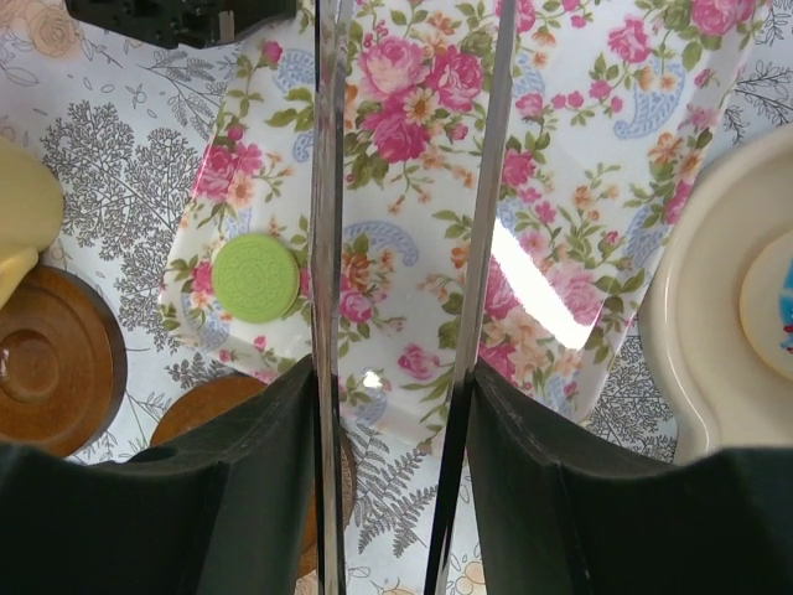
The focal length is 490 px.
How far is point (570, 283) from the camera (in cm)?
23.0
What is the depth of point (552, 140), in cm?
22.7
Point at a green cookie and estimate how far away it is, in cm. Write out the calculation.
Position in the image: (257, 279)
Opposite edges: (256, 233), (256, 322)
Span in pixels = 322 - 233 = 89 px
Real span ≈ 4.5 cm
Depth = focal length * real span / span in pixels = 490 * 4.5 / 89 = 24.8 cm
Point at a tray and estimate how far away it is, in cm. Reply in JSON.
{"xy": [409, 149], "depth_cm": 23.4}
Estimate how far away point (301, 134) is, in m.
0.24
